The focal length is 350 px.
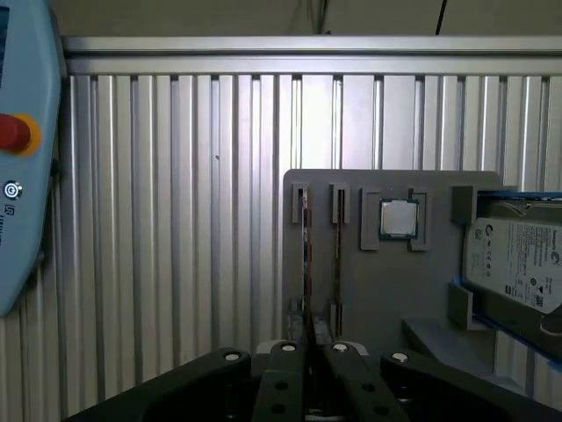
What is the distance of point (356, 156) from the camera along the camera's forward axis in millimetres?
332

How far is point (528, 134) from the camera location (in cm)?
32.8

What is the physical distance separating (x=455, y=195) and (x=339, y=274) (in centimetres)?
13.0

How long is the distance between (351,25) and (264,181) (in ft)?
0.575

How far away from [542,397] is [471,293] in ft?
0.514

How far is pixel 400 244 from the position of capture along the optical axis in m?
0.331

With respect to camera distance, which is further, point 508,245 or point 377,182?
point 377,182

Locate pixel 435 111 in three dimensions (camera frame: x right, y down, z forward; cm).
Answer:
(14.7, -9.9, 32.9)

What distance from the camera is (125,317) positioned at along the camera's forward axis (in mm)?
347

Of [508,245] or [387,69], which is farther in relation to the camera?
[387,69]

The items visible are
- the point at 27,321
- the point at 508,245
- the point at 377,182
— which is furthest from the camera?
the point at 27,321

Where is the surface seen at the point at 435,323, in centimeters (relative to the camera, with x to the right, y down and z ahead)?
(14.7, 10.3, 32.8)

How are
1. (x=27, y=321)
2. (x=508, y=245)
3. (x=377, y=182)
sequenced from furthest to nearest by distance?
(x=27, y=321)
(x=377, y=182)
(x=508, y=245)

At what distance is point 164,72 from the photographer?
33.4cm

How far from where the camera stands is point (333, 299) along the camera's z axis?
0.334 metres

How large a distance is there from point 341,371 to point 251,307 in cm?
25.5

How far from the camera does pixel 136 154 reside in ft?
1.118

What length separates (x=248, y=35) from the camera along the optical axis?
1.107 ft

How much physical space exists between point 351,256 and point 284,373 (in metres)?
0.245

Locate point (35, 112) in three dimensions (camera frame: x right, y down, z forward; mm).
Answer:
(-214, -89, 299)

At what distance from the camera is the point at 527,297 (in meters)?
0.242

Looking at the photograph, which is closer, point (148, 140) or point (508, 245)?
point (508, 245)

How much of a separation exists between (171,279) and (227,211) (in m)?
0.088
